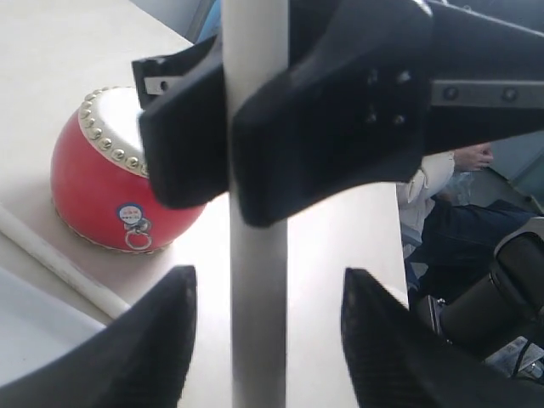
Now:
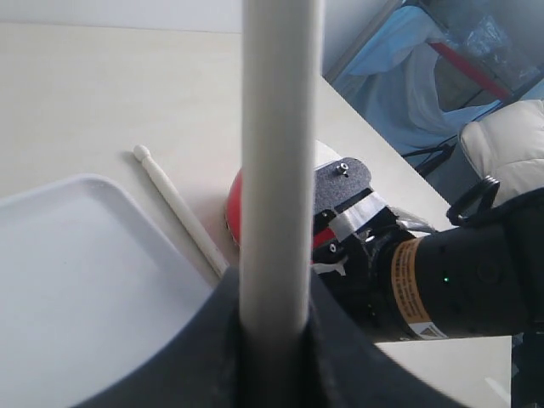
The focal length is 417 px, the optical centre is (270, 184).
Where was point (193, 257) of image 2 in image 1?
[15, 260]
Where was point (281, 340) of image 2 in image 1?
moved
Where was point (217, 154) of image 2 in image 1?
[36, 134]
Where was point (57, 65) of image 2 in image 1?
out of view
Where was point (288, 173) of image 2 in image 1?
moved
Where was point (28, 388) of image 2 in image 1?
out of view
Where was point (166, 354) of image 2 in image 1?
on the gripper
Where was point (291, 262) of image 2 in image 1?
moved
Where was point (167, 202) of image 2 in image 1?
out of view
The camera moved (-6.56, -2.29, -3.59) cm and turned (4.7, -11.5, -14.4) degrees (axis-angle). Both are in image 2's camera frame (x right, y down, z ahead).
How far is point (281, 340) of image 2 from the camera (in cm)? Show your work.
Match in image 1: it moved, so can't triangulate
Depth ≈ 8.1 cm
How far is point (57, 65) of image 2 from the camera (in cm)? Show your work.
Match in image 1: out of view, so can't triangulate
Depth ≈ 43.8 cm
